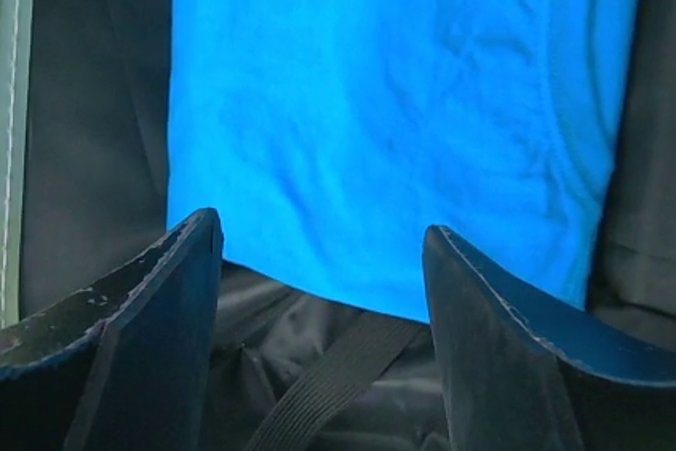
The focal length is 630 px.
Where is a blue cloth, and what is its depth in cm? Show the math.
Position in the image: (381, 3)
Endpoints: (173, 29), (628, 45)
Size in the image = √((628 − 173)² + (45 − 29)²) = 455 px
Actual size ≈ 19.7 cm
Distance from the camera = focal length × actual size ÷ size in the image = 630 × 19.7 ÷ 455 = 27.3 cm
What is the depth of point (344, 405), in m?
0.267
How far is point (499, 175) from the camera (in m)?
0.262
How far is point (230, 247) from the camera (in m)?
0.290
